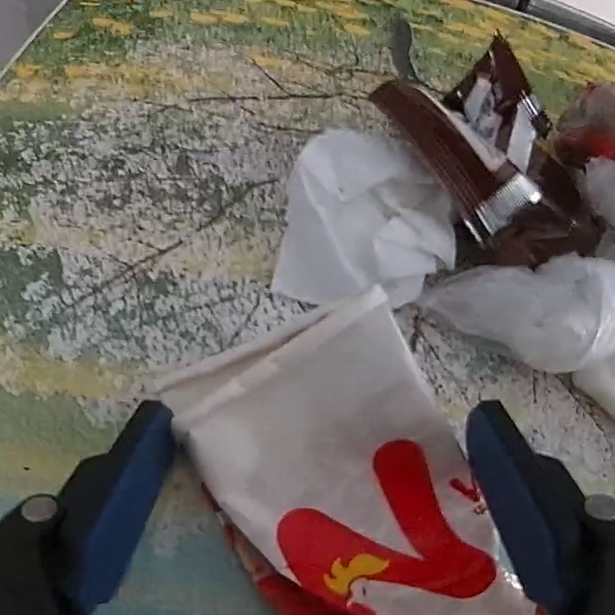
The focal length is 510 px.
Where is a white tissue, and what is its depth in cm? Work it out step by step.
Location: (368, 211)
Edges: (287, 210), (454, 238)
Apparent size = √((454 - 287)² + (238 - 210)²) = 169 px
True size ≈ 5.3 cm
Distance = focal length × true size / apparent size = 510 × 5.3 / 169 = 16.0 cm
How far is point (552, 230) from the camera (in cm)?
15.6
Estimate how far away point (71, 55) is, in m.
0.212
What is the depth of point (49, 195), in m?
0.159
